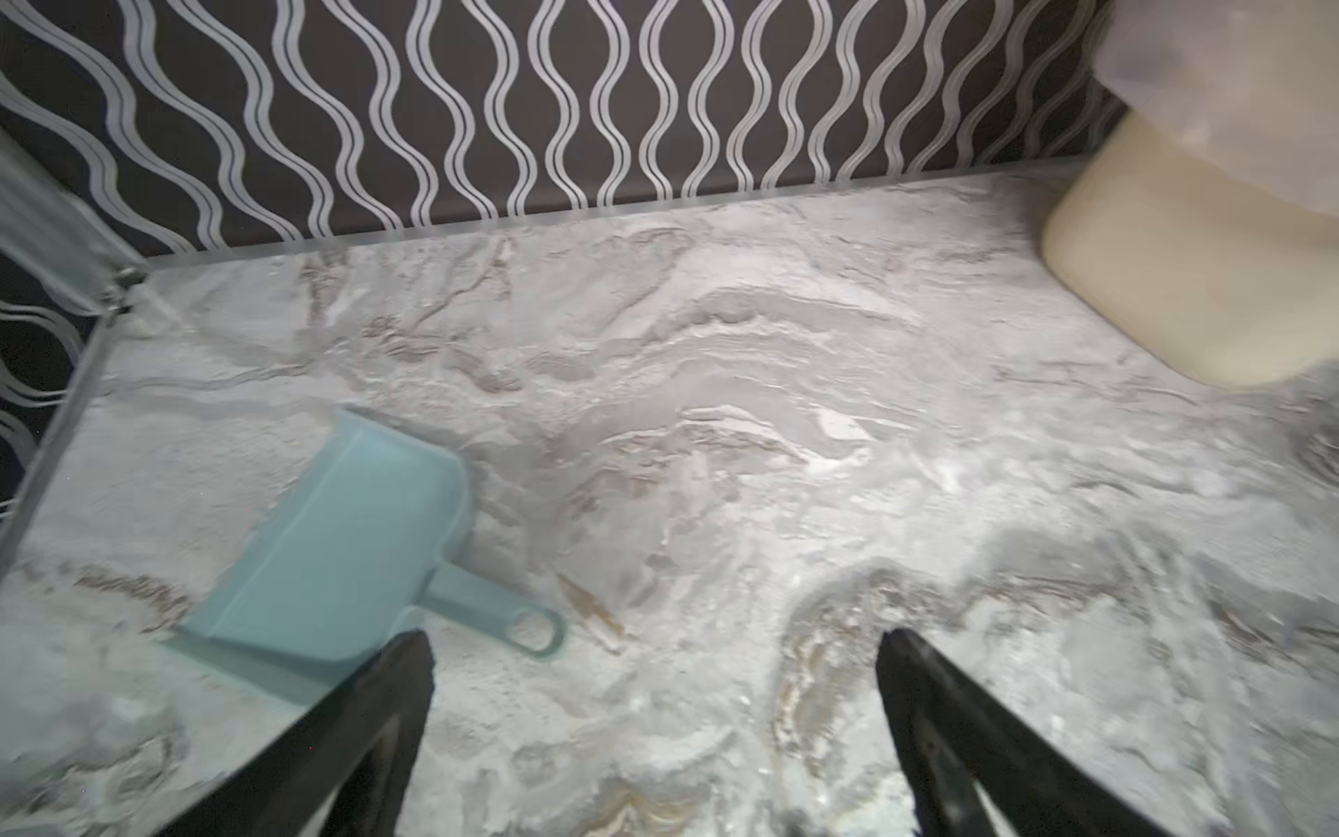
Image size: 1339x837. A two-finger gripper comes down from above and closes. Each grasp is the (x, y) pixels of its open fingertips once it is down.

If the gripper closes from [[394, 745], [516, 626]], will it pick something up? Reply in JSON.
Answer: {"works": false, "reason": "finger_hits_object"}

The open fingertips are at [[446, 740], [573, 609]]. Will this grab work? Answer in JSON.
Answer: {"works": false, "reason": "off_balance"}

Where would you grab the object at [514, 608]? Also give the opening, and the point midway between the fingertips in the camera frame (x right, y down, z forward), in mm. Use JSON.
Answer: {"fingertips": [[393, 642], [476, 466]], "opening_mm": 90, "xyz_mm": [-117, 76, 250]}

